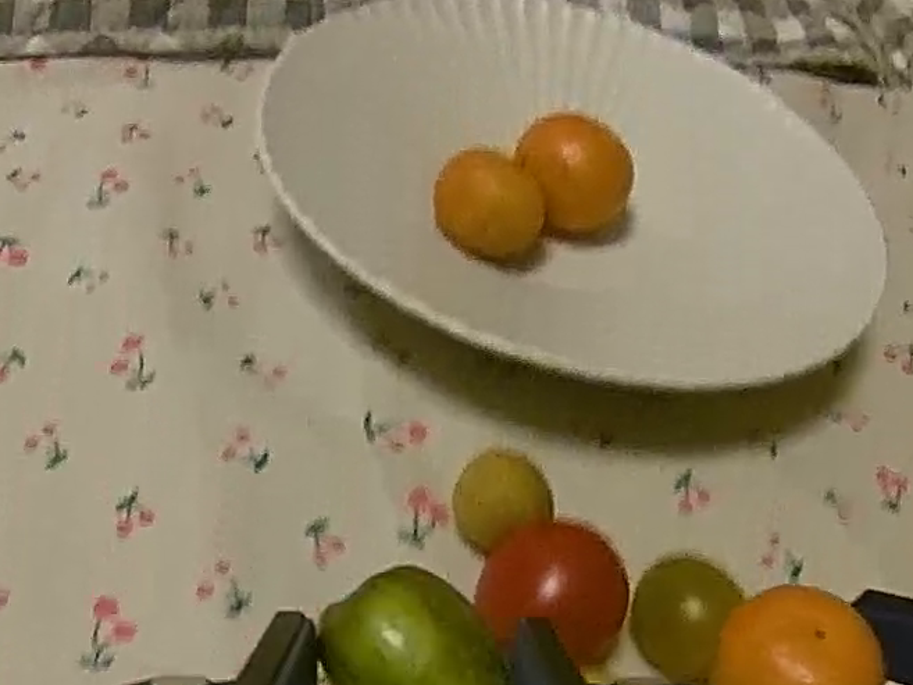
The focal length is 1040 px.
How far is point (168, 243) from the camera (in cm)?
31.9
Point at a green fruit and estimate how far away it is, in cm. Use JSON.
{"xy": [409, 655], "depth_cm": 15.1}
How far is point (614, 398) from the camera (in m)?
0.309
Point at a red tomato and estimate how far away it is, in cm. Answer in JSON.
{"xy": [555, 574], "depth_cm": 23.1}
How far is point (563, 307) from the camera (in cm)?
32.2
